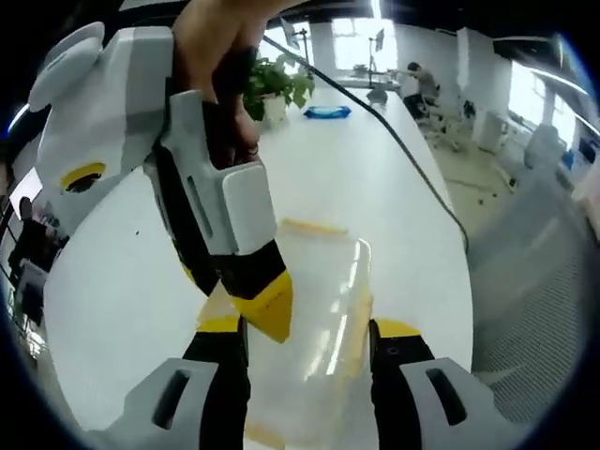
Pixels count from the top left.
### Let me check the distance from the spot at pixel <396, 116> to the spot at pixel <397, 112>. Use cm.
11.2 cm.

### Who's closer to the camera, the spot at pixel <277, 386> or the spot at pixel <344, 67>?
The spot at pixel <277, 386>.

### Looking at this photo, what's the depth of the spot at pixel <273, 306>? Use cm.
9.0 cm.

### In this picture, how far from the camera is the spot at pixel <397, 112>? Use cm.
76.3 cm.

